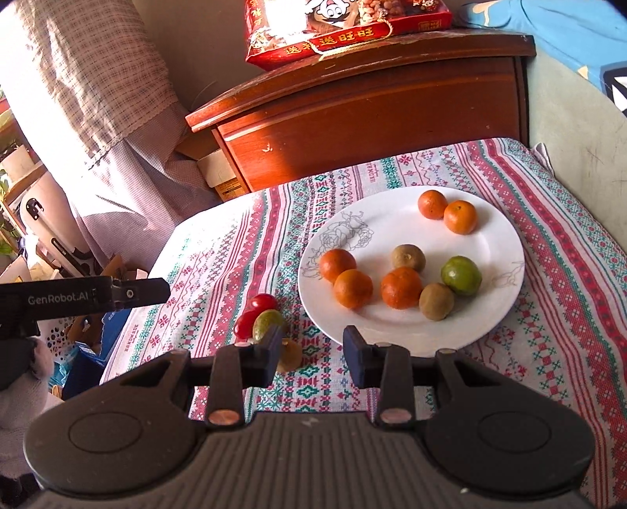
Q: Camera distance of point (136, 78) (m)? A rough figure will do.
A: 0.46 m
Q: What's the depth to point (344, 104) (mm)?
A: 332 mm
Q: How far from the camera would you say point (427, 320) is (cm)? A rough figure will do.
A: 20 cm
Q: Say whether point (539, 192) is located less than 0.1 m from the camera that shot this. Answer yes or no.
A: no
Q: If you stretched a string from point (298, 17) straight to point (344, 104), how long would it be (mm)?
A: 251 mm
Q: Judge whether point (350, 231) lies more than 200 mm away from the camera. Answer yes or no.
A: yes
